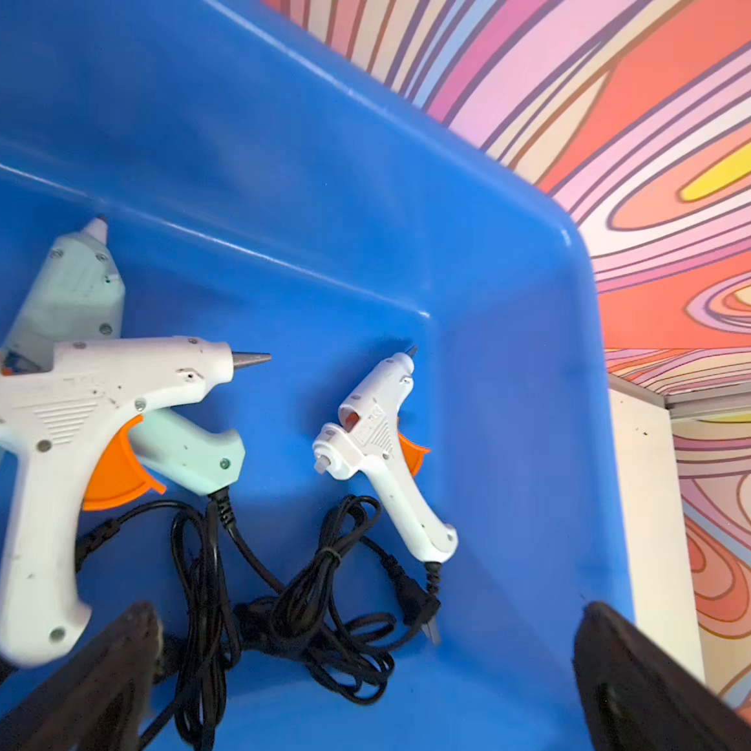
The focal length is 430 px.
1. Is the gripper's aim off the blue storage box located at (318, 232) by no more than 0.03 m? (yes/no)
No.
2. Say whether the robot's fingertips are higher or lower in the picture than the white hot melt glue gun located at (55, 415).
Lower.
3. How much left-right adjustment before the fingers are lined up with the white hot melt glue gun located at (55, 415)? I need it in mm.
Left 120 mm.
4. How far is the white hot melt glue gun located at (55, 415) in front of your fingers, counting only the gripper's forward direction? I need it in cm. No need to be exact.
8 cm.
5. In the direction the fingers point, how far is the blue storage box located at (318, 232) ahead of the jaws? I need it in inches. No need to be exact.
9 in.
